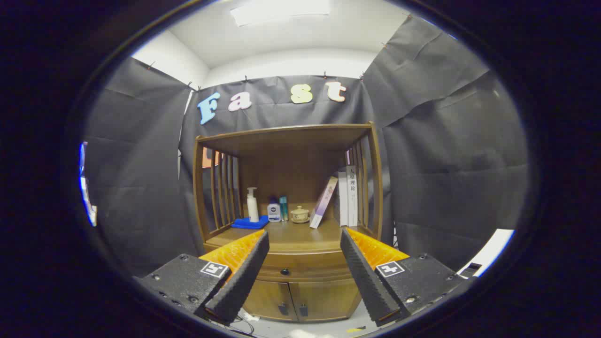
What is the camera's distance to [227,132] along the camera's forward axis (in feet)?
3.884

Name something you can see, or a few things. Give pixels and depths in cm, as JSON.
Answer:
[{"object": "countertop", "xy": [301, 234], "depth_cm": 50.4}, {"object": "white pump bottle", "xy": [252, 205], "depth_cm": 63.8}, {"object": "lidded ceramic cup", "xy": [299, 214], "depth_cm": 64.0}, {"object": "drawer", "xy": [301, 272], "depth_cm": 34.0}, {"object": "small white jar", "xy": [274, 211], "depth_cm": 66.8}, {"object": "leaning book", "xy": [324, 201], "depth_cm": 56.7}]

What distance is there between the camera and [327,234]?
1.624 ft

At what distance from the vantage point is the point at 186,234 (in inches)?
35.93

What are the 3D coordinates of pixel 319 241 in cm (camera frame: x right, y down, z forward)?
(4.9, 25.9, 43.7)

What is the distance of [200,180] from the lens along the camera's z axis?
0.418 meters

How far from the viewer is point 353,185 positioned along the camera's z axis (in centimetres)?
55.3

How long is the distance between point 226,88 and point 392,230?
2.214 metres

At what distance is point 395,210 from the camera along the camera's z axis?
928mm

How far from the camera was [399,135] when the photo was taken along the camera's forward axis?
0.879 metres

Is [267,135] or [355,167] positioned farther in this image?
[355,167]

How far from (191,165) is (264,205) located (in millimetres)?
931

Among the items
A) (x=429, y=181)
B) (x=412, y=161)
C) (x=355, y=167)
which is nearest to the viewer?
(x=355, y=167)

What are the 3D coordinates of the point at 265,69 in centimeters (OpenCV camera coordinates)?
(-47.2, -138.4, 134.1)

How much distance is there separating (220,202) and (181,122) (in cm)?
132.1

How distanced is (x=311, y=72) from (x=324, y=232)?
67.70 inches

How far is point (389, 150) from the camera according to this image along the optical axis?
101.4 centimetres

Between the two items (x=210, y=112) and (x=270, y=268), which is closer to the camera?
(x=270, y=268)
